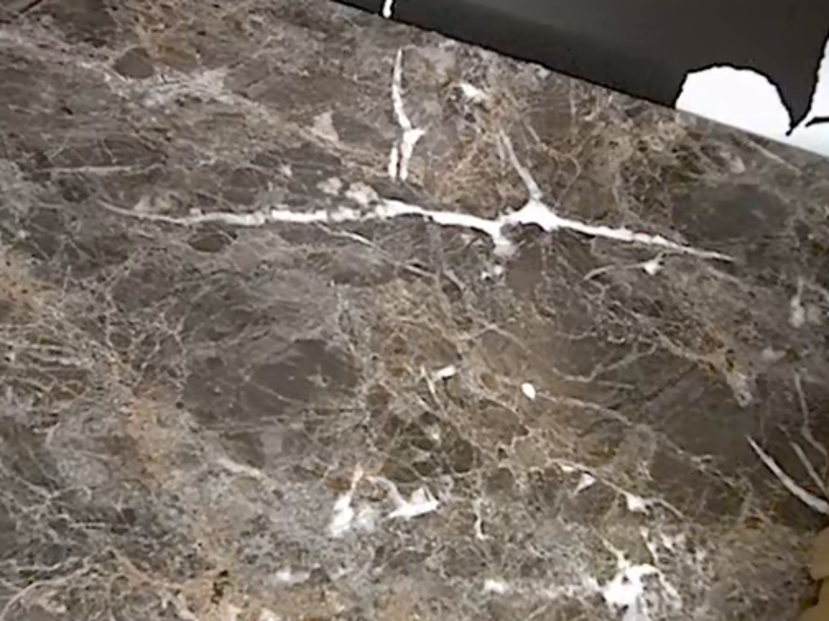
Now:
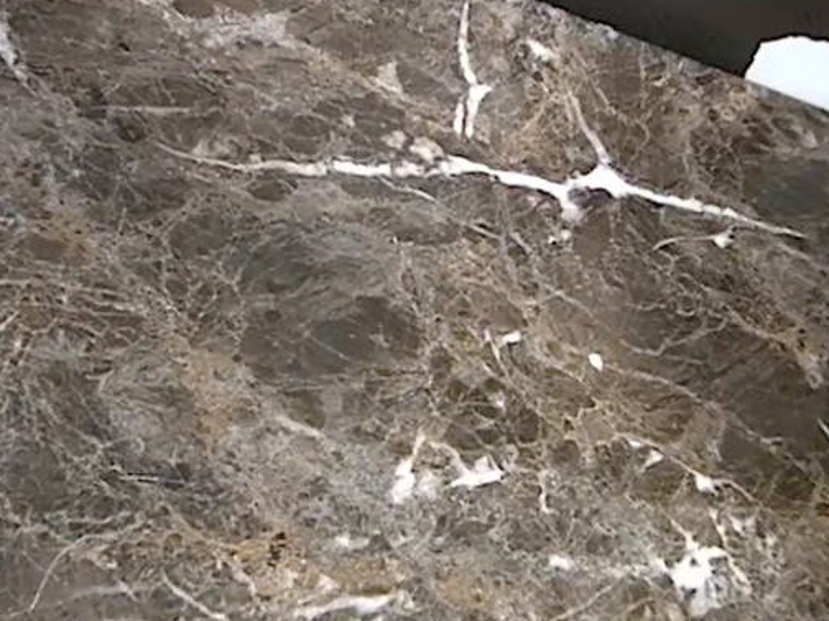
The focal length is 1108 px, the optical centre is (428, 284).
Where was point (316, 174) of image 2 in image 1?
[255, 224]
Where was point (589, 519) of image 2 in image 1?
[523, 544]
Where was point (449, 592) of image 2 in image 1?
[387, 619]
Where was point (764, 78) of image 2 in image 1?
[693, 106]
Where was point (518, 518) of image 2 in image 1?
[454, 545]
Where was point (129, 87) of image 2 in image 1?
[72, 150]
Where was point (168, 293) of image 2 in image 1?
[112, 345]
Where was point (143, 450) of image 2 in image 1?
[90, 498]
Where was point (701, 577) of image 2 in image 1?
[633, 594]
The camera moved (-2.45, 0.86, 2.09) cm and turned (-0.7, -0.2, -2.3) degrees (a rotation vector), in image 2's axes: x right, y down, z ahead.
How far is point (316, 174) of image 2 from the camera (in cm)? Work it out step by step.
In image 1: (255, 224)
Lens distortion: small
Corrected for the turn = (255, 224) rotated by (0.7, 0.2, 2.3) degrees = (262, 204)
Shift in x = 262 - 316 = -54 px
Pixels from centre = 262 - 428 = -166 px
Depth = (focal length × move right - pixels from centre × move ahead) / shift = (1108 × (-2.45) - (-166) × 2.09) / (-54) = (-2714.6 - (-346.94)) / (-54) = -2367.66 / (-54) = 43.8 cm
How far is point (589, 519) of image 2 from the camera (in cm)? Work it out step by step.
In image 1: (523, 544)
Lens distortion: small, but non-square pixels can throw off triangulation
Depth ≈ 40.9 cm
